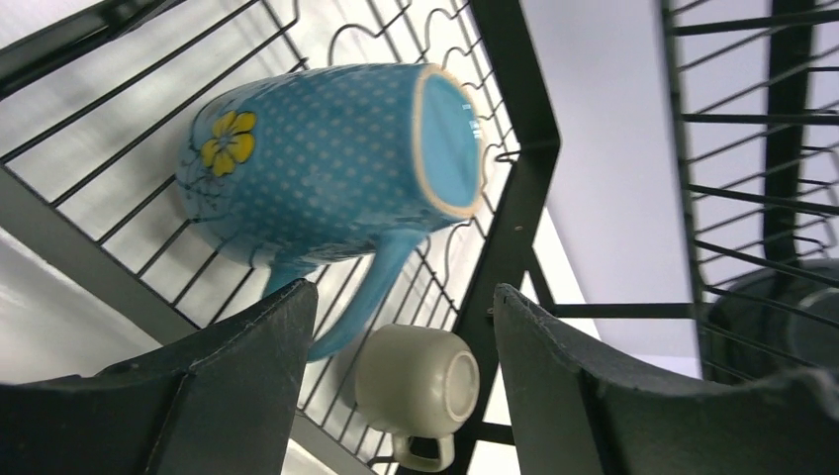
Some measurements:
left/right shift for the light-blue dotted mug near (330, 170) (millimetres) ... left: 24
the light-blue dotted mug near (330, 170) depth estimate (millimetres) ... 143
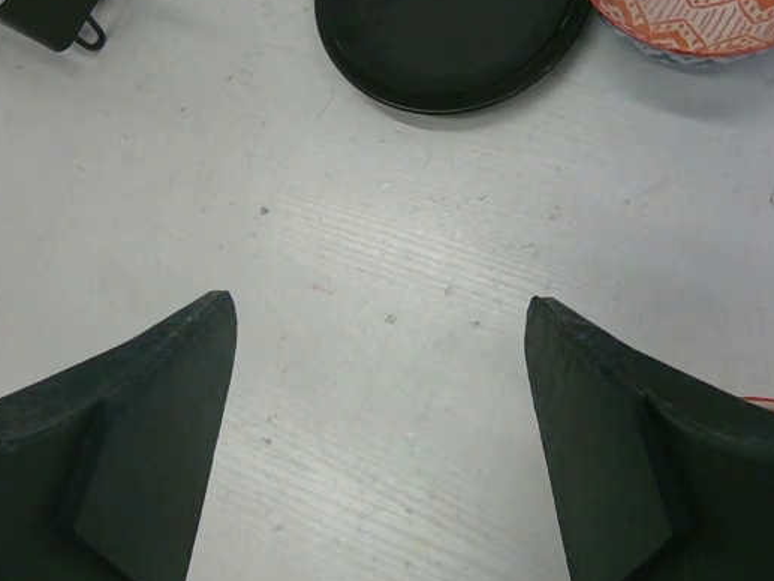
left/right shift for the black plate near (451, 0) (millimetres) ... right: 36
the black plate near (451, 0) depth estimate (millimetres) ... 356
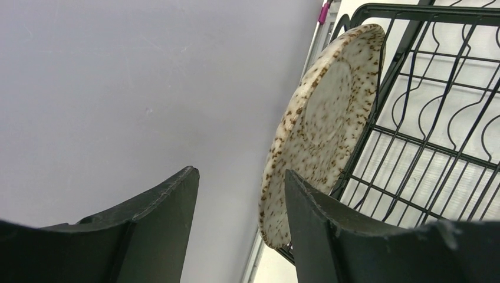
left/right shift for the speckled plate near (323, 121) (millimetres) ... right: 61
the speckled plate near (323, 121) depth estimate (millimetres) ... 191
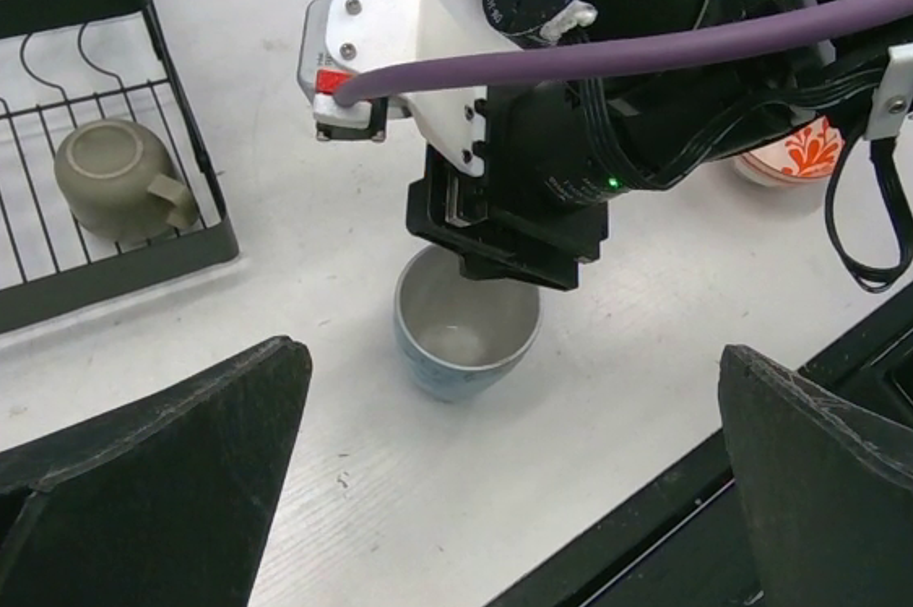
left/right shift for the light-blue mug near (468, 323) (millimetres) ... left: 37
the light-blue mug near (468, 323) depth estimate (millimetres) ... 432
